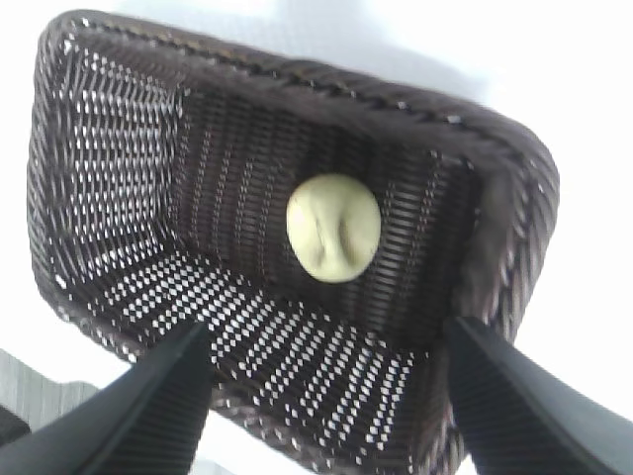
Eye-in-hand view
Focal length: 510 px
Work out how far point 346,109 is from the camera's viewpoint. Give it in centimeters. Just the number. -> 22
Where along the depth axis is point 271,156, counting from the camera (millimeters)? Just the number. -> 348
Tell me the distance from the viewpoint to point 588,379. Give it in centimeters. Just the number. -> 29
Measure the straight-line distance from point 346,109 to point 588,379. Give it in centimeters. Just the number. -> 21
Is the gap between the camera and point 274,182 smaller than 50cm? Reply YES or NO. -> YES
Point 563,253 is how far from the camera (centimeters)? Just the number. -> 29
